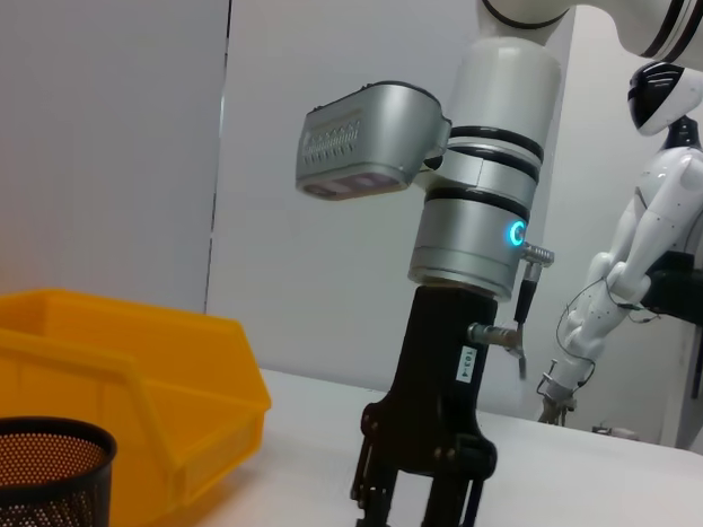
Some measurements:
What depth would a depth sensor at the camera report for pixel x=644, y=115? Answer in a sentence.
It's about 199.4cm away.

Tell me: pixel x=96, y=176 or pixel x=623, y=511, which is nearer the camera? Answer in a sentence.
Pixel x=623, y=511 is closest.

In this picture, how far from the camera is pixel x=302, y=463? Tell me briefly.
Maybe 57.7cm.

